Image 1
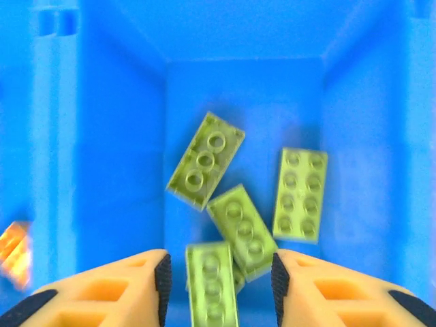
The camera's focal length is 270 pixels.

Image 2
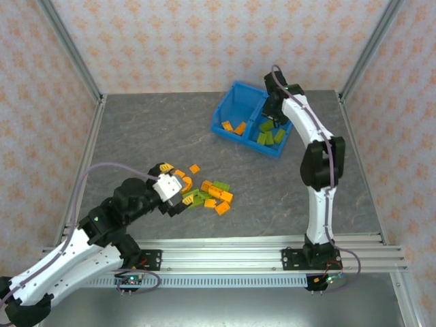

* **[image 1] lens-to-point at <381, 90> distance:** 12 cm
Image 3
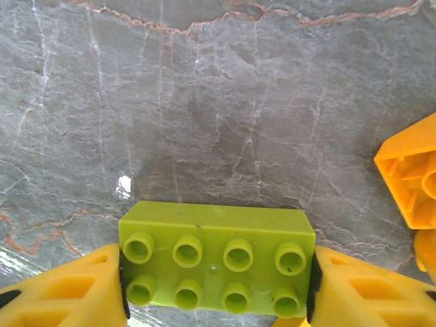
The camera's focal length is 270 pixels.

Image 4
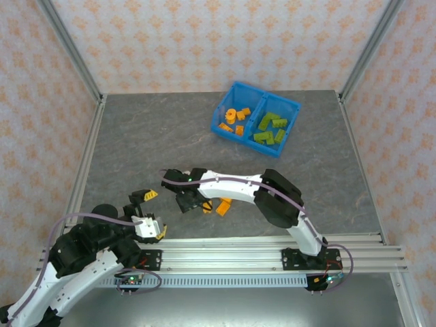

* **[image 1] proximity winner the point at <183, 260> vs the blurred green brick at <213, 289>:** the blurred green brick at <213, 289>
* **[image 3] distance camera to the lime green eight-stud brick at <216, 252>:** 9 cm
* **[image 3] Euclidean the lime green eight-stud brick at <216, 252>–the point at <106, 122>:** 6 cm
